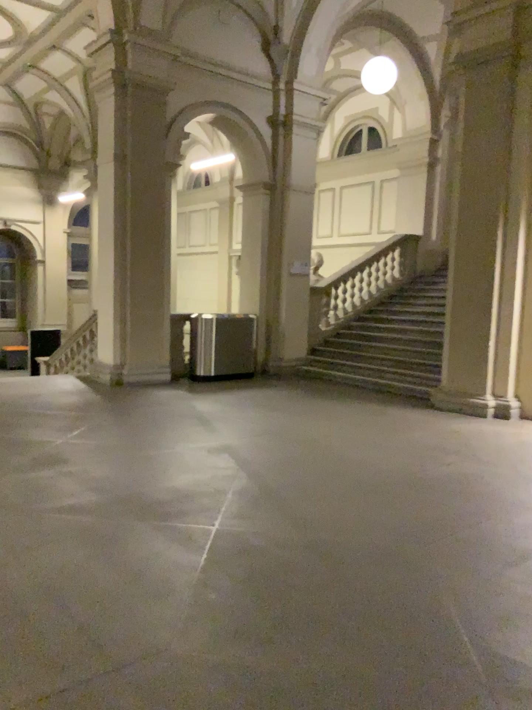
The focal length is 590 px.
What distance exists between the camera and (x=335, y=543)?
325cm

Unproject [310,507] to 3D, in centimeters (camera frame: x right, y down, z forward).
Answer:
(29, 102, 378)

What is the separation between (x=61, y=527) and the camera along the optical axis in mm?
3312

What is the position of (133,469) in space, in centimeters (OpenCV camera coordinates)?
(-98, 91, 441)

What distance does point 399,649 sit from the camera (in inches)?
90.2

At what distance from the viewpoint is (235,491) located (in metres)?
4.03

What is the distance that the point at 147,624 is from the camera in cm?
240

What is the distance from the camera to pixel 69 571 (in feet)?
9.22

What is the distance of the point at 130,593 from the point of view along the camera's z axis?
262cm

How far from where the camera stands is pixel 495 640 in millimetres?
2385

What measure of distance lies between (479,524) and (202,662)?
209cm

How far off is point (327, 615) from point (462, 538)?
124cm

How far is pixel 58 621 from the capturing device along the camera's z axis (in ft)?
7.89

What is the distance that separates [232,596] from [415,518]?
147 centimetres

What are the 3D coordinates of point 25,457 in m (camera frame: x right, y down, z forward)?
(-1.85, 0.85, 4.56)
